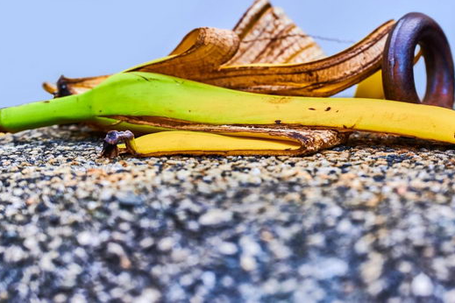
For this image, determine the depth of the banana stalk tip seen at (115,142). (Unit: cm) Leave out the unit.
34.1
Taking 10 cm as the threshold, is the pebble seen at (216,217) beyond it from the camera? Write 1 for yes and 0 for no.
1
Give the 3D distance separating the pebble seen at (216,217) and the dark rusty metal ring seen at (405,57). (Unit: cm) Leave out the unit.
13.1
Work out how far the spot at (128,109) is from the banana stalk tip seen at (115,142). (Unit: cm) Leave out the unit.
3.9
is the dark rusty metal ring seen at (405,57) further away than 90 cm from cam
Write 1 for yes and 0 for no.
0
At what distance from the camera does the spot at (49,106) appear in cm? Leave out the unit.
39.5
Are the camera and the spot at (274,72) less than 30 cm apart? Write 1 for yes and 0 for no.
0
